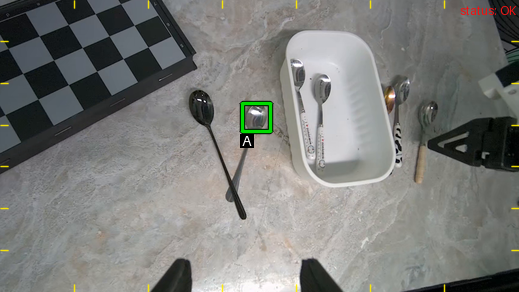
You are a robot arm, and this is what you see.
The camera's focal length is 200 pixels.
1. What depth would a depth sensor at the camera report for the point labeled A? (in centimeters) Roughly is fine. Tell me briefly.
About 34 cm.
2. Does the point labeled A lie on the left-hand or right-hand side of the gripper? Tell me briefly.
Pretty sure it's right.
